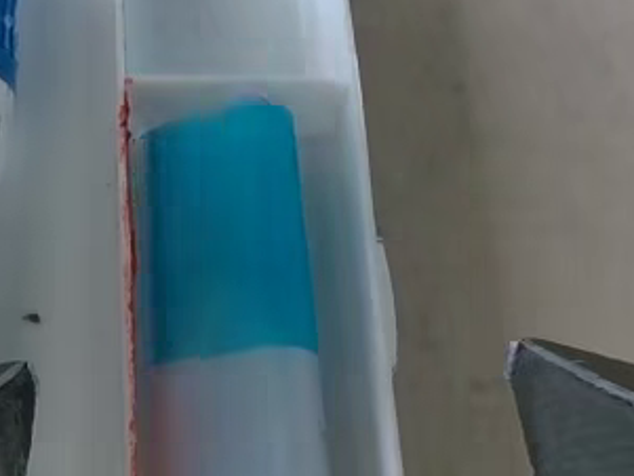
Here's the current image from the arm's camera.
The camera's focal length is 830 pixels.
[request] How broad is the light-blue cap located at 226,241? Reply in plain English.
[reply] From the image, the width of the light-blue cap located at 226,241 is estimated at 23 millimetres.
[request] What is the distance between the camera and the light-blue cap located at 226,241? Reply in plain English.
[reply] From where the picture was taken, the light-blue cap located at 226,241 is about 116 millimetres away.
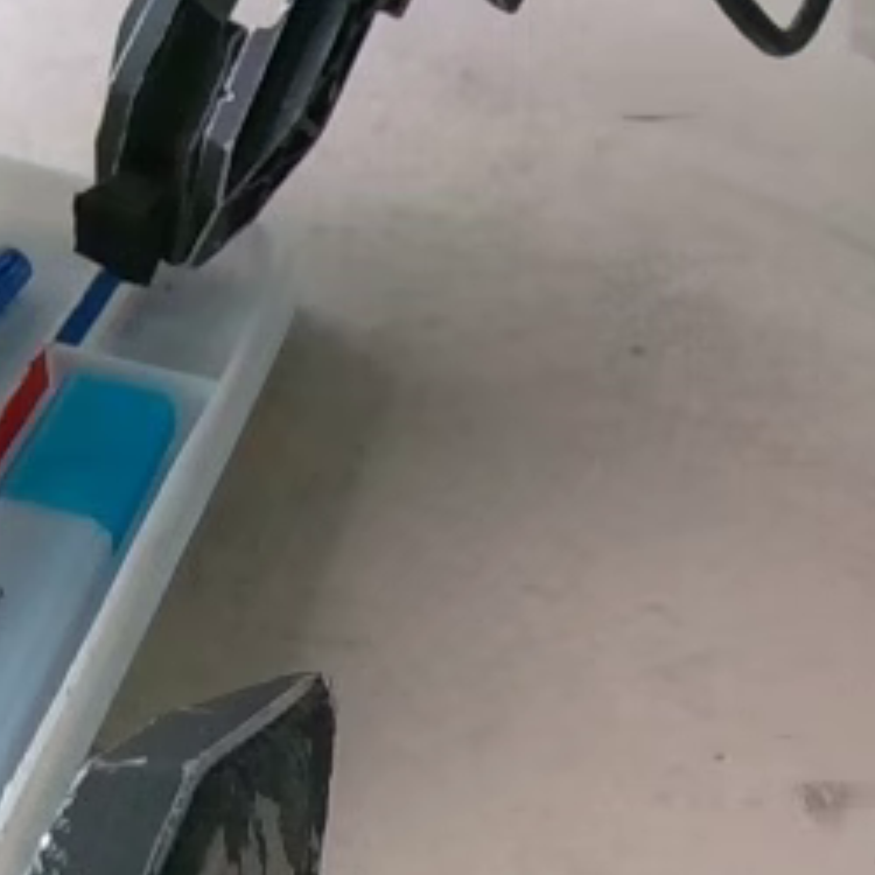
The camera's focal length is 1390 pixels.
[request] What is the distance between the camera and the light-blue cap located at 92,456? Reply in plain English.
[reply] From where the picture was taken, the light-blue cap located at 92,456 is about 264 millimetres away.
